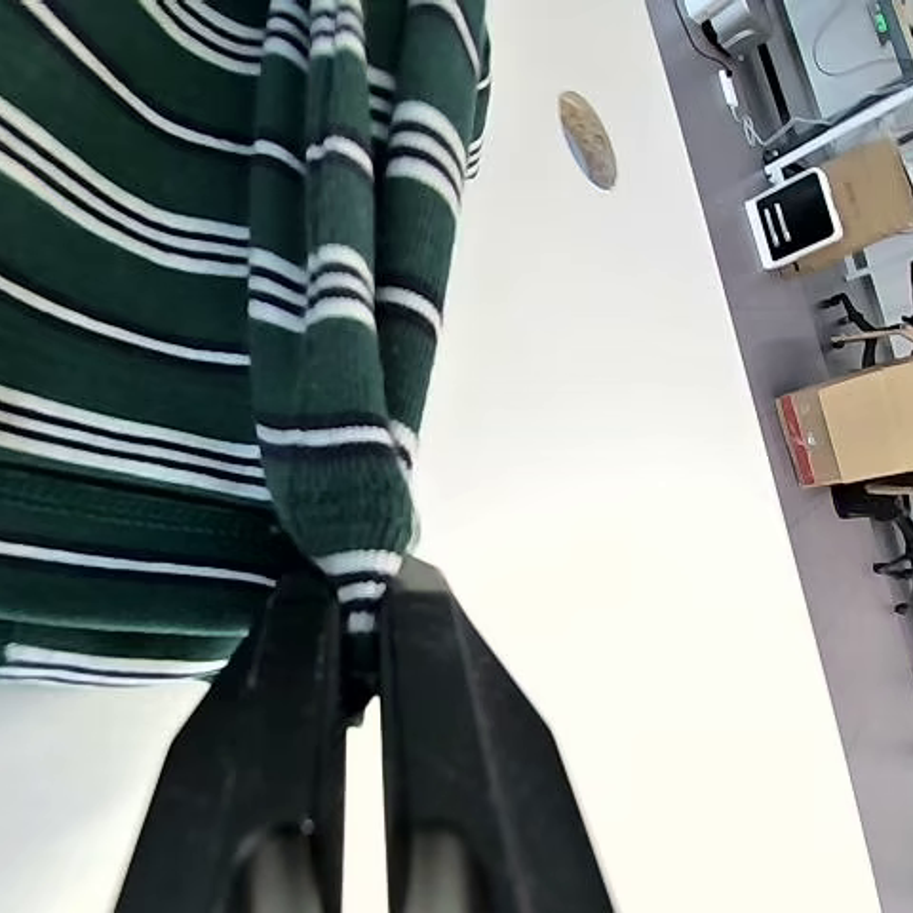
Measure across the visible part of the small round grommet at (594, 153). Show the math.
Physical span ≈ 5.2 cm
Edge pixels: (563, 91), (612, 188)
Span in pixels = √((612 − 563)² + (188 − 91)²) = 109 px
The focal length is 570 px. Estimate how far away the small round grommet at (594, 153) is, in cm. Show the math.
Distance = focal length × physical span / span in pixels = 570 × 5.2 / 109 = 27.2 cm
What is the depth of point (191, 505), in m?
0.11
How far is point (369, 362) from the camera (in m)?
0.09
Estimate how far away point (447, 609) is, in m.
0.07
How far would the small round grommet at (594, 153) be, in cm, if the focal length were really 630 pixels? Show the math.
Distance = focal length × physical span / span in pixels = 630 × 5.2 / 109 = 30.1 cm
